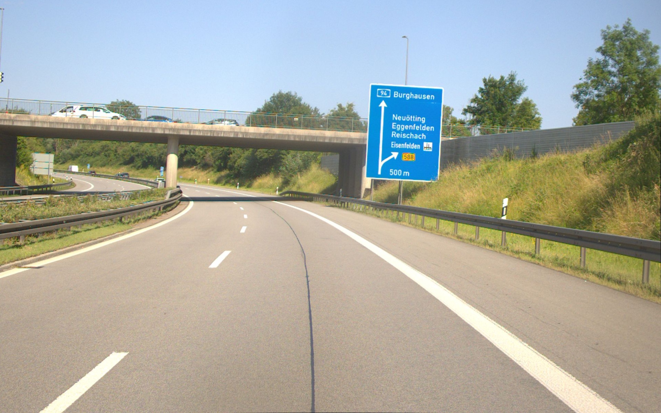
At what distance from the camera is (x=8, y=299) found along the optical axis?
16.2 m

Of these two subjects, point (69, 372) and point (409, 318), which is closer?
point (69, 372)

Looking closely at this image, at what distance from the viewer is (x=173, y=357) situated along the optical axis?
10661 millimetres

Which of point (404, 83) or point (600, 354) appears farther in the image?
point (404, 83)

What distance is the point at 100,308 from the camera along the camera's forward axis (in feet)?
48.6

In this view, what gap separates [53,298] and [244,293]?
2.66 metres

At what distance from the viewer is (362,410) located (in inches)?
317

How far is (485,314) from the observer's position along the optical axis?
14045mm

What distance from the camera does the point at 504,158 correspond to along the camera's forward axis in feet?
221

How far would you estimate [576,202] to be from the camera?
131 ft

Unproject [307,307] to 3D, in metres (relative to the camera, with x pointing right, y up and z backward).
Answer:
(-0.26, -1.32, -14.92)

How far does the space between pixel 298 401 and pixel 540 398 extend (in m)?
1.75

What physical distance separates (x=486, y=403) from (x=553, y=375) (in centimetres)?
140

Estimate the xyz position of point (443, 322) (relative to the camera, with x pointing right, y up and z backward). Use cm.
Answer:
(131, -136, -1338)

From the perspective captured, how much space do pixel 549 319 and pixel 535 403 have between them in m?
5.32

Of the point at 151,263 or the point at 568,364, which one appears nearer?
the point at 568,364

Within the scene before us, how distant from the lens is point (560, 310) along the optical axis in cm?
1454

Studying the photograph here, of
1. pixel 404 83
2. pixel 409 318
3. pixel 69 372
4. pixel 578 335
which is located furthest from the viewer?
pixel 404 83

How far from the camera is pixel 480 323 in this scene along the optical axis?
43.1 feet

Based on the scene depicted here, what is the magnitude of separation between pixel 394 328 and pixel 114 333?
2954 mm

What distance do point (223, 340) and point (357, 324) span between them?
189cm

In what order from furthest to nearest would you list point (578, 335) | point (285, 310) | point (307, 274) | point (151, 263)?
point (151, 263), point (307, 274), point (285, 310), point (578, 335)

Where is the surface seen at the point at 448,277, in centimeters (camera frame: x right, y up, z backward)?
(198, -122, -1942)
